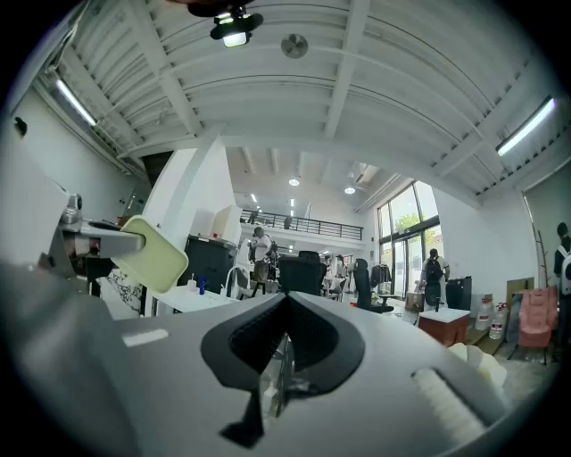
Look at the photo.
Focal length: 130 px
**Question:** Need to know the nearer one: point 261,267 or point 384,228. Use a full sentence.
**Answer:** Between point 261,267 and point 384,228, the one that comes first in depth is point 261,267.

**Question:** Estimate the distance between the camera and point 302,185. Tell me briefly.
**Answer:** The scene depth at point 302,185 is 6.92 meters.

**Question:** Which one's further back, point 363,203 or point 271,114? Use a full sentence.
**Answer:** Comparing point 363,203 with point 271,114, the object at greater depth is point 363,203.

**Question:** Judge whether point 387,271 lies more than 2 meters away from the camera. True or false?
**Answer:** true

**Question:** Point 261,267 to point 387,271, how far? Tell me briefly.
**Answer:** As the crow flies, point 261,267 to point 387,271 is 5.09 meters.

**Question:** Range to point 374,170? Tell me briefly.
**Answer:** The camera sees point 374,170 at a depth of 4.60 meters.

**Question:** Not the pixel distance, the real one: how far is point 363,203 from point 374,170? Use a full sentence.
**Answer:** Point 374,170 lies at a distance from point 363,203 of about 1.74 meters.

